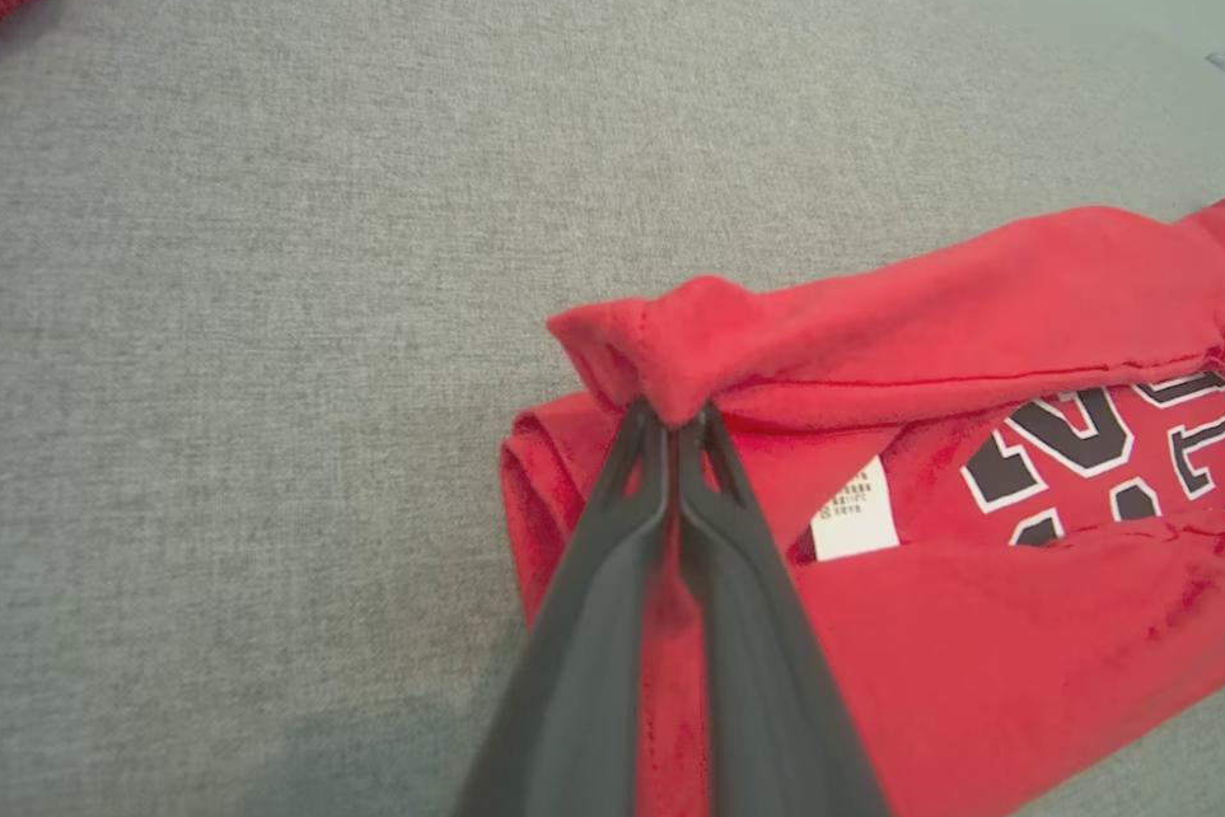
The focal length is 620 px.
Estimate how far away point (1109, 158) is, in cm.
29.9
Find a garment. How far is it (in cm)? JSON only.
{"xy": [1204, 377], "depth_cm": 24.5}
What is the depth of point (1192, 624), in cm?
18.2
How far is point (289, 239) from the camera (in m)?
0.145
